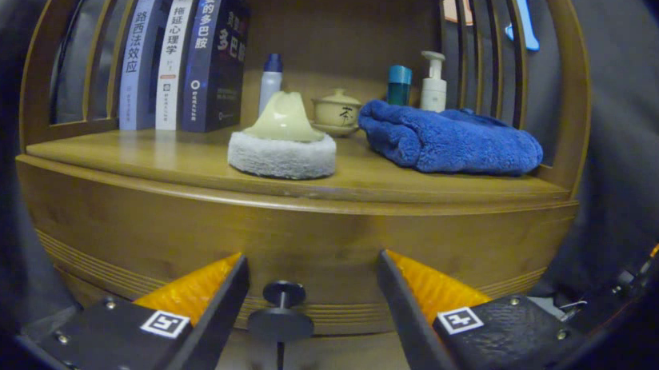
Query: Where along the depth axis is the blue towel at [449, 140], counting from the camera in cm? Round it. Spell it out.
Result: Nineteen centimetres.
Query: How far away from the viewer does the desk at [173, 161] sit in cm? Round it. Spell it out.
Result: Sixteen centimetres.
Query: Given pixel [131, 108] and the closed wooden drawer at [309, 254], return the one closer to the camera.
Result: The closed wooden drawer at [309, 254].
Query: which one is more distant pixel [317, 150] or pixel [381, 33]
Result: Pixel [381, 33].
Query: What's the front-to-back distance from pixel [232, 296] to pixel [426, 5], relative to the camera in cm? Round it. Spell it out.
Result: Twenty-nine centimetres.
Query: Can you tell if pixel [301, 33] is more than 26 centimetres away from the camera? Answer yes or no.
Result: Yes.
